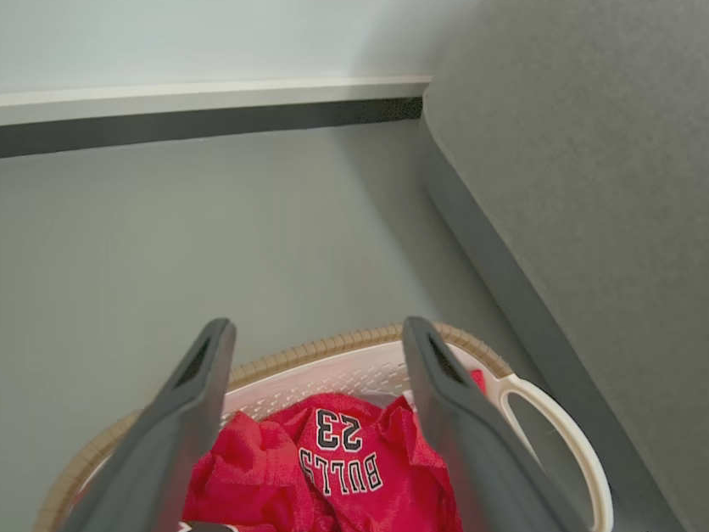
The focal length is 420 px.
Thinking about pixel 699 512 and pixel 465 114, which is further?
pixel 465 114

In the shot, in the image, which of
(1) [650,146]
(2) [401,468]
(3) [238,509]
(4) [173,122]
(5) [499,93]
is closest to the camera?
(3) [238,509]

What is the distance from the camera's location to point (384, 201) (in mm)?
575

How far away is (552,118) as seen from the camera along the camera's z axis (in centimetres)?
36.3

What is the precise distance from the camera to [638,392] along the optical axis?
34.1 cm

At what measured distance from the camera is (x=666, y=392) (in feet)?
1.068

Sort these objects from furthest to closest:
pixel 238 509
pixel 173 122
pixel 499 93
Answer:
pixel 173 122, pixel 499 93, pixel 238 509

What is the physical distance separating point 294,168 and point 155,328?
0.289 metres

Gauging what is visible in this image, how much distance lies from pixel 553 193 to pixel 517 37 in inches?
5.38

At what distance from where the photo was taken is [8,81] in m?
0.355

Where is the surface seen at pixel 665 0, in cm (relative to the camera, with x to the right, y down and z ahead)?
(22.1, -19.0, 32.1)

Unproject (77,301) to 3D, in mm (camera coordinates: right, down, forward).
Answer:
(-259, 32, 359)

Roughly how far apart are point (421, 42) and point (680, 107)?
37.0 cm

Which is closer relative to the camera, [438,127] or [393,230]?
[438,127]

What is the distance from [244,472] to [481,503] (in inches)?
7.69

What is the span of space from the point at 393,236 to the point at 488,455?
0.477m

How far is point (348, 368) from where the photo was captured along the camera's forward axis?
11.90 inches

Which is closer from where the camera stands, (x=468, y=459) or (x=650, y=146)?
(x=468, y=459)

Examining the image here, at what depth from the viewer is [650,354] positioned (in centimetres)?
33.0

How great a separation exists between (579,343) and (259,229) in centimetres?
34.4

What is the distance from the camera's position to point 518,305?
0.423 meters

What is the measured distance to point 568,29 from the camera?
349mm

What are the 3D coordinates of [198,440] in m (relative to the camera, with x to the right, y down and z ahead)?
(-0.031, 0.035, 0.077)
